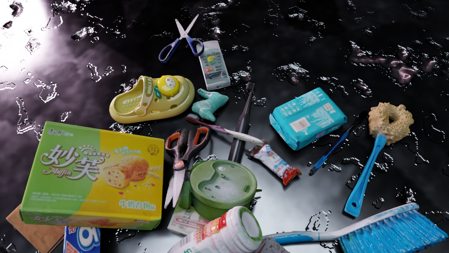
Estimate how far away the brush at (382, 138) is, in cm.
61.4
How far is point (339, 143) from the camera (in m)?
0.64
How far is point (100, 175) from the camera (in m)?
0.52
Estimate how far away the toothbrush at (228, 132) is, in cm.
65.3
